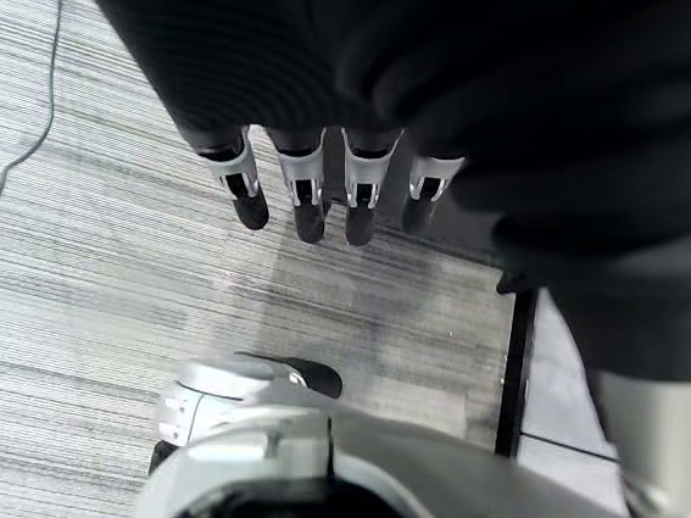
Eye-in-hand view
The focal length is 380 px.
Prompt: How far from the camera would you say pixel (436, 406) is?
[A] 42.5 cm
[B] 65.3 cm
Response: [B] 65.3 cm

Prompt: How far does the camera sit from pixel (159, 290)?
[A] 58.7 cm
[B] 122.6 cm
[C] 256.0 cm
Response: [A] 58.7 cm

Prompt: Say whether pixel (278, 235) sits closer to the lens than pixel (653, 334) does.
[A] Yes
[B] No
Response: [B] No

